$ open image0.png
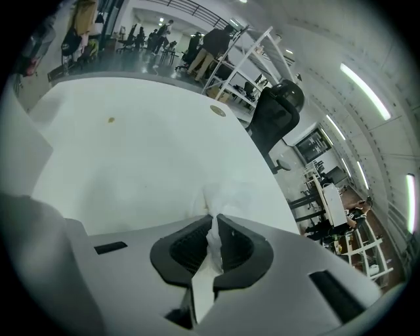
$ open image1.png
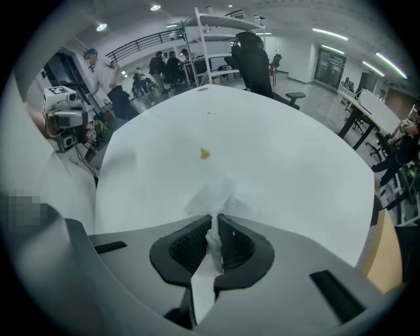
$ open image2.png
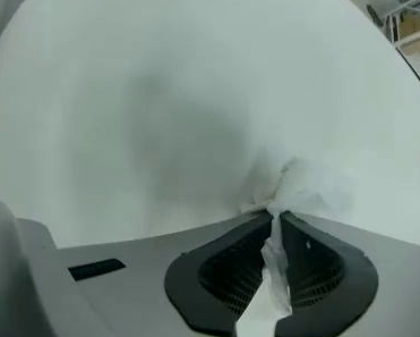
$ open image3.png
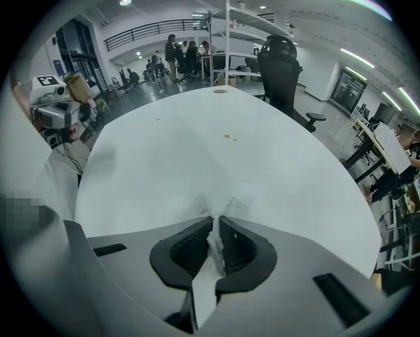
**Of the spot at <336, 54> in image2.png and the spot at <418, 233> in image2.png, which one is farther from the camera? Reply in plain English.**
The spot at <418, 233> in image2.png is deeper.

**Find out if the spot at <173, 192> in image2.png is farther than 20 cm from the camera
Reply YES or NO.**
NO

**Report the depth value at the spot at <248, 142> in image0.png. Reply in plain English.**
27.5 cm.

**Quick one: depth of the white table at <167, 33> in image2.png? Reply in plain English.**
Close to 9.0 cm.

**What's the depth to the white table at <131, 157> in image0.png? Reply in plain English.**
Its depth is about 9.6 cm.

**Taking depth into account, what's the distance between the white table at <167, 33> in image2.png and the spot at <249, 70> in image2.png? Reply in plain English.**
It comes to 5.7 cm.

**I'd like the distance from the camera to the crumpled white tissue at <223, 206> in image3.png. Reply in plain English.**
Maybe 12.0 cm.

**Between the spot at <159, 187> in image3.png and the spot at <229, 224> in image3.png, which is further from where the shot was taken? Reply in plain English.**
It's the spot at <159, 187> in image3.png.

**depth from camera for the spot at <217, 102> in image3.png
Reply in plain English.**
About 28.3 cm from the camera.

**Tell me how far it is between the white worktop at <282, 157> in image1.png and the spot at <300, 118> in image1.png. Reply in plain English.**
approx 16.2 cm

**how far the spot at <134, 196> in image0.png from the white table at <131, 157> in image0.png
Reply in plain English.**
Somewhere around 4.8 cm.

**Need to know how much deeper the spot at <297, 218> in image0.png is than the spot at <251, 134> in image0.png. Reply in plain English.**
by 88.7 cm

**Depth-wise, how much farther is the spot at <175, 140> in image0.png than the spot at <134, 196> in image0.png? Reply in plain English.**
6.3 cm more distance.

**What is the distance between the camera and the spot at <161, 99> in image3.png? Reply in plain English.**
The depth is 35.7 cm.

